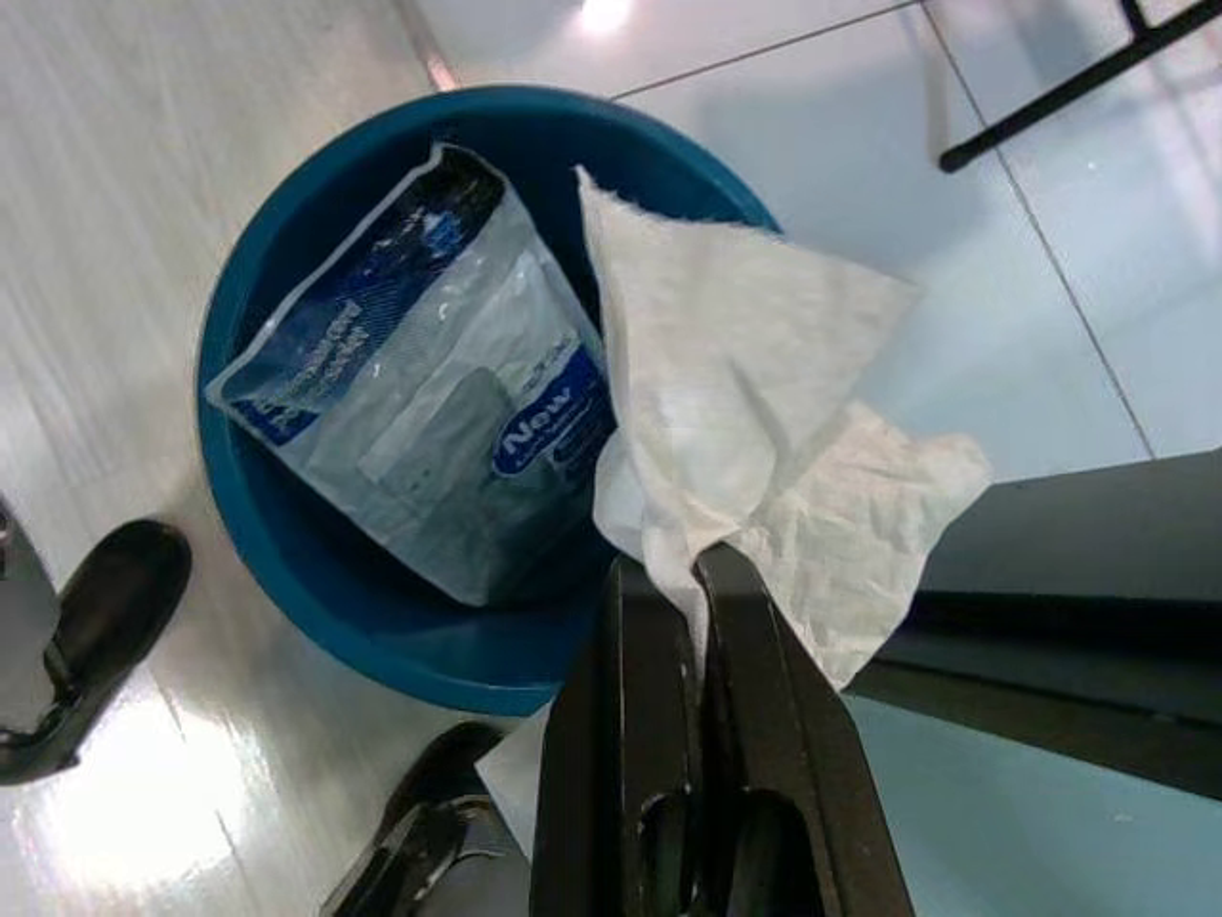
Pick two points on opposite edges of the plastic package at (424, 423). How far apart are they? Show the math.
Physical span ≈ 18.2 cm
Opposite edges: (346, 513), (560, 269)
Span in the image = √((560 - 346)² + (513 - 269)²) = 325 px
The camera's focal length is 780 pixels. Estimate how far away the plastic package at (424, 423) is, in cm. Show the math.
Distance = focal length · physical span / span in the image = 780 · 18.2 / 325 = 43.7 cm
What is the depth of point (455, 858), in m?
0.299
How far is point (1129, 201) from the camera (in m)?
0.833
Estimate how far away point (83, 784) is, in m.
0.551
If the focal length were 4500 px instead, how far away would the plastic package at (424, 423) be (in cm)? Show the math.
Distance = focal length · physical span / span in the image = 4500 · 18.2 / 325 = 252.0 cm
